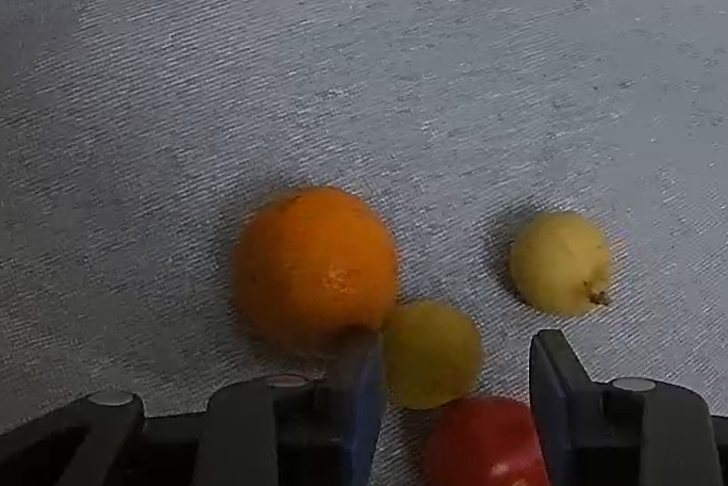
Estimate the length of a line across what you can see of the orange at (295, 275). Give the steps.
Actual size ≈ 4.0 cm
Opposite edges: (234, 299), (392, 238)
Size in the image = √((392 - 234)² + (299 - 238)²) = 169 px
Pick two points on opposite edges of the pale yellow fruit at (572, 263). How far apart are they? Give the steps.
Actual size ≈ 2.6 cm
Opposite edges: (509, 263), (611, 263)
Size in the image = 611 - 509 = 102 px
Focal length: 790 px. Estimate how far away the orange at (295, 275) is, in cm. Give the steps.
Depth = focal length · actual size / size in the image = 790 · 4.0 / 169 = 18.7 cm
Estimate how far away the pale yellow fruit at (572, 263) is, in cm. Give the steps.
Depth = focal length · actual size / size in the image = 790 · 2.6 / 102 = 20.1 cm
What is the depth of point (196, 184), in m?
0.191
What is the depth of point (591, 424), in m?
0.103
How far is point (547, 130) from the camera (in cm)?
23.3
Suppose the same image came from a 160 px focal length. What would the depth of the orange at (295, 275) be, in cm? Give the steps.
Depth = focal length · actual size / size in the image = 160 · 4.0 / 169 = 3.8 cm
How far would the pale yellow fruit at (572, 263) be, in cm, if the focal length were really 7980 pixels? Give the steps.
Depth = focal length · actual size / size in the image = 7980 · 2.6 / 102 = 203.4 cm
